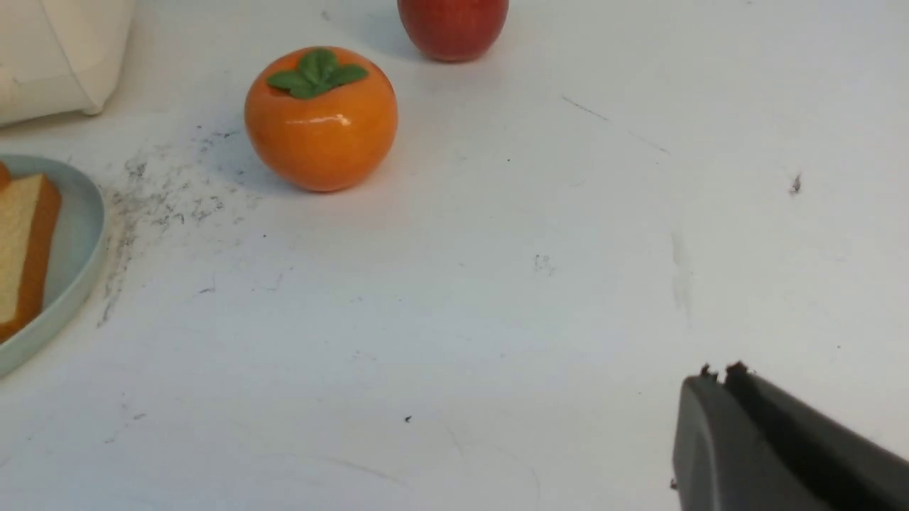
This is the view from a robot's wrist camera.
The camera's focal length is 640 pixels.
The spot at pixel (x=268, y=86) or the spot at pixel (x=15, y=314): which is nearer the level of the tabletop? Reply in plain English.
It's the spot at pixel (x=15, y=314).
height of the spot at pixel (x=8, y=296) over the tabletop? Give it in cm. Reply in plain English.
Its height is 2.0 centimetres.
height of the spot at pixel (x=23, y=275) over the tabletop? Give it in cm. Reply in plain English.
It's 1.9 centimetres up.
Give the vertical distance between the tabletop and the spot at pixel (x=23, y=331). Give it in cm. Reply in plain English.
Its height is 1.8 centimetres.
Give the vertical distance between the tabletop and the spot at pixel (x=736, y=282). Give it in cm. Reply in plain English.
Its height is 0.0 centimetres.
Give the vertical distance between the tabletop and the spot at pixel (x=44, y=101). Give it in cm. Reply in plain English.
It's 2.8 centimetres up.
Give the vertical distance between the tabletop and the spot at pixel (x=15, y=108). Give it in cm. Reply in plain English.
Its height is 2.8 centimetres.
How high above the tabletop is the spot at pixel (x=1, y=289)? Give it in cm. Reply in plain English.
It's 2.0 centimetres up.
